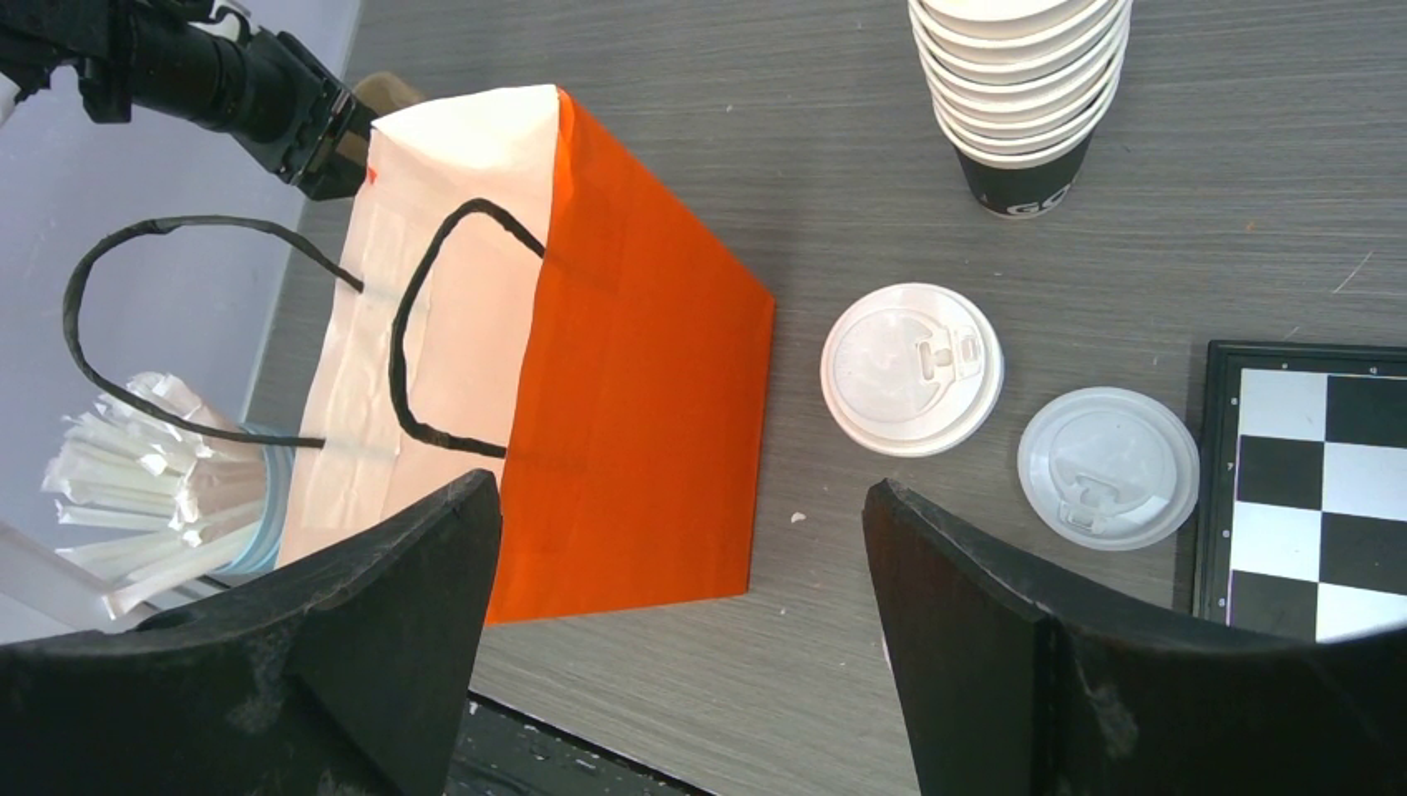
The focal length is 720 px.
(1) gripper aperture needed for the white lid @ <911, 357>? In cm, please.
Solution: 8.8 centimeters
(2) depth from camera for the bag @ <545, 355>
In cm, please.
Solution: 27.4 centimeters
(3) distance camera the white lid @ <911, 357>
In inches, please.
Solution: 14.1 inches
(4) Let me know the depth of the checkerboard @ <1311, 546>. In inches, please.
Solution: 14.0 inches
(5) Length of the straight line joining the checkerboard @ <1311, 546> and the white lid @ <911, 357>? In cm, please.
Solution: 22.3 centimeters
